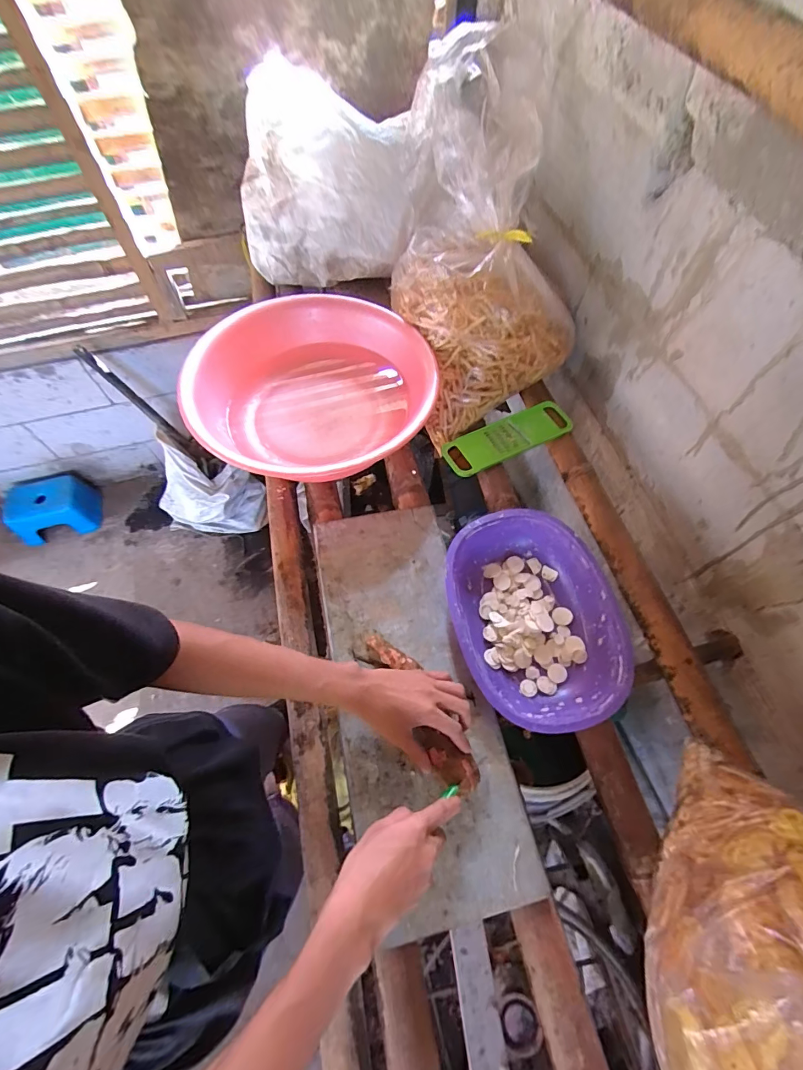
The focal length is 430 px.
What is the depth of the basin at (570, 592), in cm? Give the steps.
Edge pixels: (540, 511), (540, 733)
Actual size ≈ 31.4 cm
Size in pixels = 733 - 511 = 222 px
Depth = focal length × actual size / size in pixels = 430 × 31.4 / 222 = 60.8 cm
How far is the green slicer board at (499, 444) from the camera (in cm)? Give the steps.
Edge pixels: (447, 464), (565, 413)
Actual size ≈ 24.0 cm
Size in pixels = √((565 - 447)² + (464 - 413)²) = 129 px
Depth = focal length × actual size / size in pixels = 430 × 24.0 / 129 = 80.0 cm
